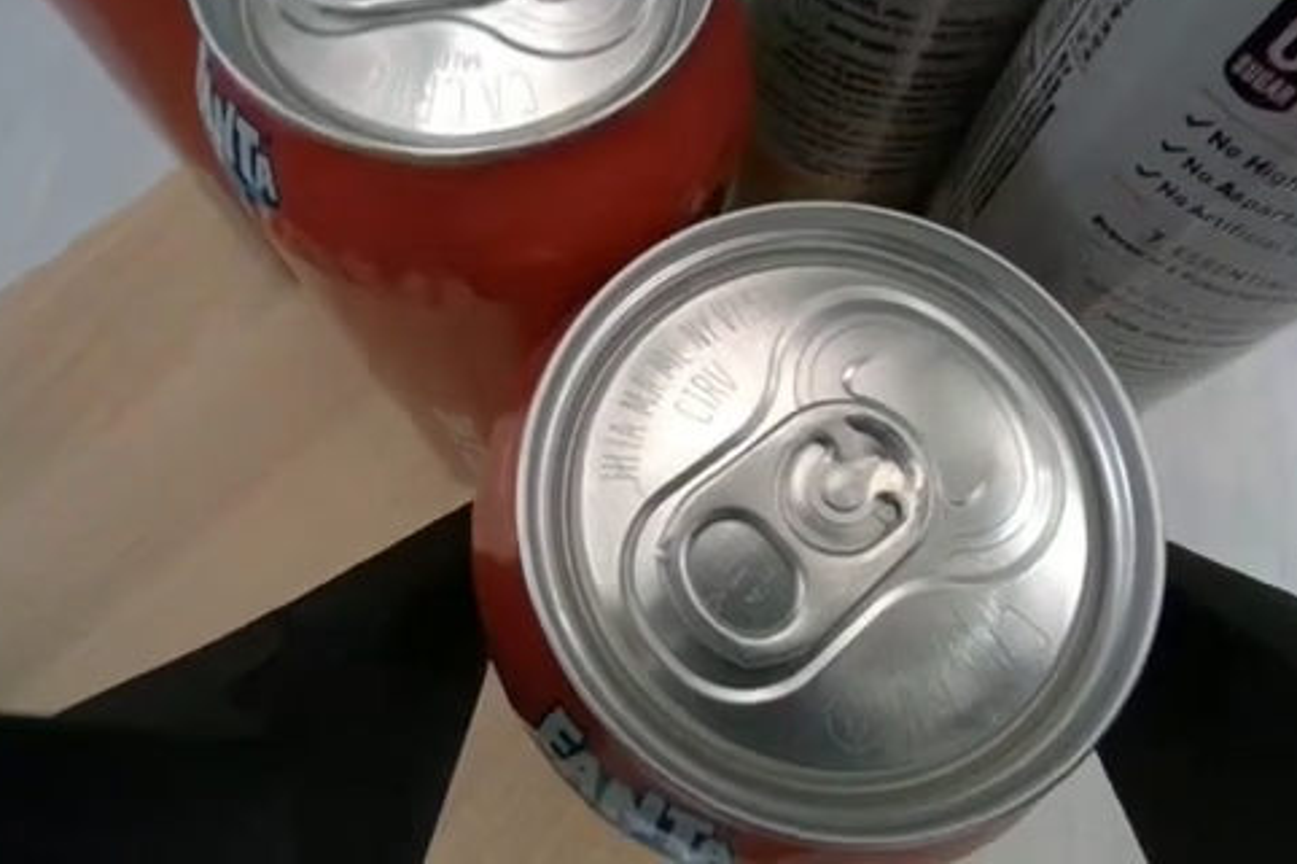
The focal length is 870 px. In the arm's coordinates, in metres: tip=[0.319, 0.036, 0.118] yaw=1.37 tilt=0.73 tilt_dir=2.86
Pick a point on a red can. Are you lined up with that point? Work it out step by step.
Red can: at (846, 528)
Going straight down, the gripper lands at: (758, 540)
Gap right in the image ≈ 0.002 m
Gap up in the image ≈ -0.007 m
Image right, in the arm's axes = (cos(yaw), sin(yaw)) = (cos(1.37), sin(1.37)) = (0.199, 0.980)
Image up, in the arm's axes = (-sin(yaw), cos(yaw)) = (-0.980, 0.199)
Move = gap right × image right + gap up × image up = 0.002 × (0.199, 0.980) + (-0.007) × (-0.980, 0.199) = (0.007, 0.001) m
Target = tip + move = (0.319, 0.036) + (0.007, 0.001) = (0.326, 0.037) m
Length of the move = √(0.007² + 0.001²) = 0.007 m
Lined up (within 0.02 m)? 0.007 < 0.02, so yes
